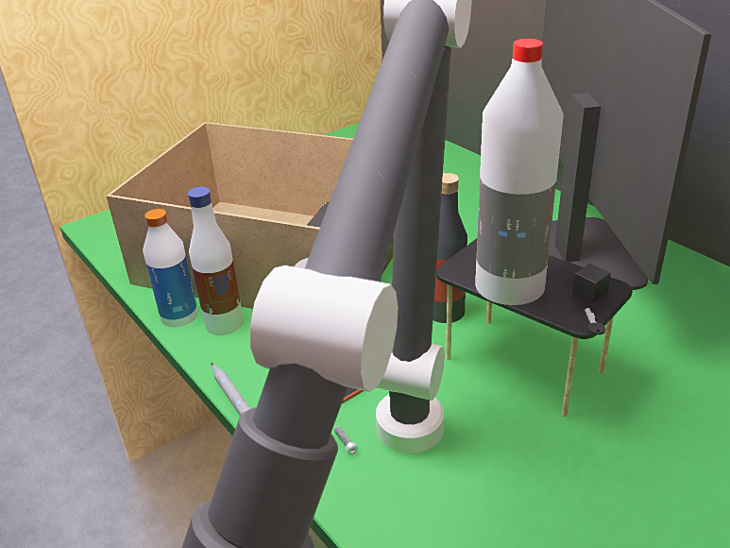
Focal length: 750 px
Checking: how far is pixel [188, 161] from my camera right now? 1.36 m
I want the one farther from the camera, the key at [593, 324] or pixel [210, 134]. Pixel [210, 134]
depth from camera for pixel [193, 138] 1.37 m
